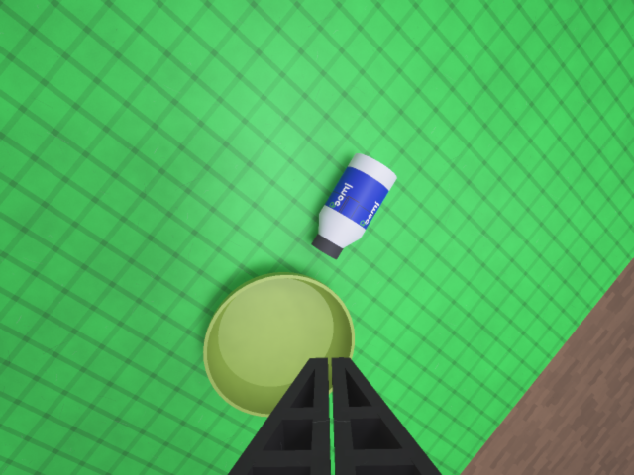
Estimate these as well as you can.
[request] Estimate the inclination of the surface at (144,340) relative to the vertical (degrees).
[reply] 90
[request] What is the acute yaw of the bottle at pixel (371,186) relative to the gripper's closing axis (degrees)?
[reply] 56
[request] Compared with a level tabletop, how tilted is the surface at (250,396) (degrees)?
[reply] 72
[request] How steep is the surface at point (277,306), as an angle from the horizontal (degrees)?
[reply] 0
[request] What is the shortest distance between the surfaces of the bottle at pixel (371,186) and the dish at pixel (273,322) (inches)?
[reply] 1.0
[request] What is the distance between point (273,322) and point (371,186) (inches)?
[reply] 6.7
